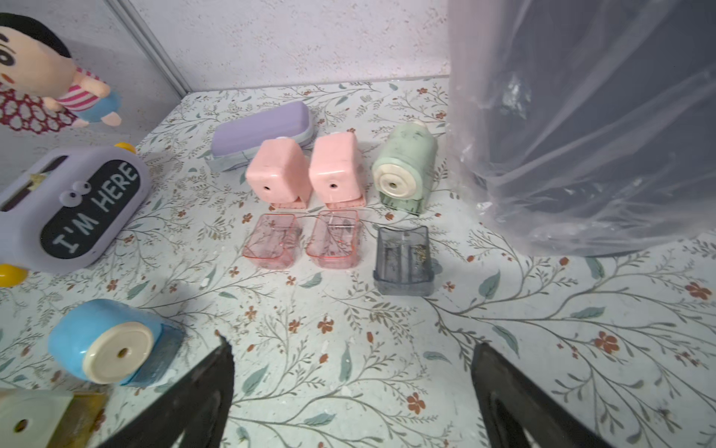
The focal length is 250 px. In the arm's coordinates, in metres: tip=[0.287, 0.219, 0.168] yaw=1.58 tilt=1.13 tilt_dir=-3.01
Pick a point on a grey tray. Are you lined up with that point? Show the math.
Grey tray: at (403, 259)
Where the gripper would land, going straight down: (401, 397)
Gap right in the image ~ 0.015 m
Gap up in the image ~ 0.122 m
Image right, in the arm's axes = (cos(yaw), sin(yaw)) = (cos(1.58), sin(1.58)) = (-0.009, 1.000)
Image up, in the arm's axes = (-sin(yaw), cos(yaw)) = (-1.000, -0.009)
Move = gap right * image right + gap up * image up = 0.015 * (-0.009, 1.000) + 0.122 * (-1.000, -0.009) = (-0.122, 0.014) m
Goal = tip + move = (0.287, 0.219) + (-0.122, 0.014) = (0.165, 0.233) m
Length of the move = sqrt((-0.122)**2 + 0.014**2) = 0.123 m
Lined up (within 0.02 m)? 0.123 >= 0.02, so no
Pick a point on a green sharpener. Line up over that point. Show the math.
Green sharpener: at (405, 170)
Where the gripper would land, going straight down: (401, 397)
Gap right in the image ~ 0.030 m
Gap up in the image ~ 0.168 m
Image right, in the arm's axes = (cos(yaw), sin(yaw)) = (cos(1.58), sin(1.58)) = (-0.009, 1.000)
Image up, in the arm's axes = (-sin(yaw), cos(yaw)) = (-1.000, -0.009)
Move = gap right * image right + gap up * image up = 0.030 * (-0.009, 1.000) + 0.168 * (-1.000, -0.009) = (-0.168, 0.028) m
Goal = tip + move = (0.287, 0.219) + (-0.168, 0.028) = (0.119, 0.247) m
Length of the move = sqrt((-0.168)**2 + 0.028**2) = 0.170 m
Already lined up (within 0.02 m)? 0.170 >= 0.02, so no
